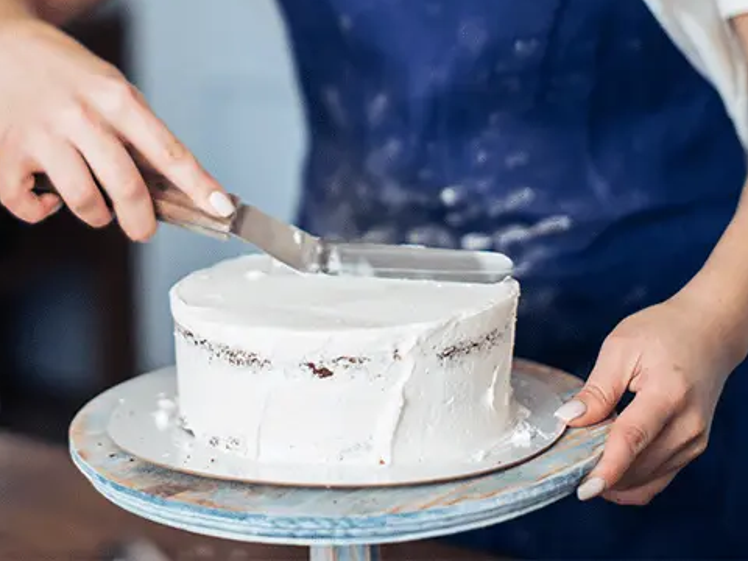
How long is the white cake at pixel (342,365) please?
A) 16 centimetres B) 8 centimetres
A
